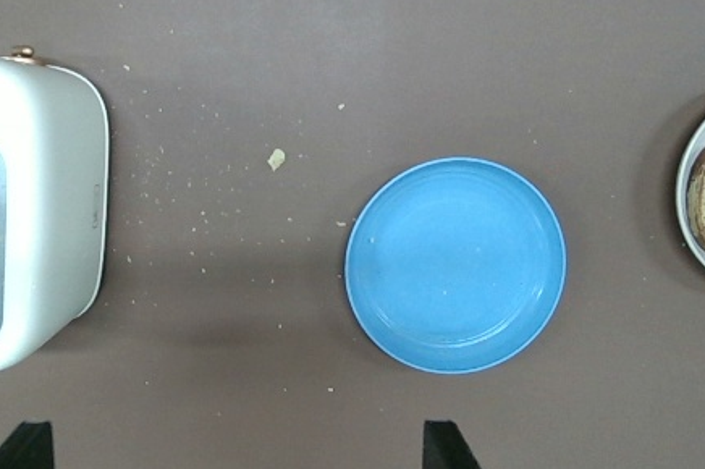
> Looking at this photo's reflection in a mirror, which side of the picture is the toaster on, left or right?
right
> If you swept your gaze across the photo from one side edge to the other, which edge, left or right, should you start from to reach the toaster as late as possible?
right
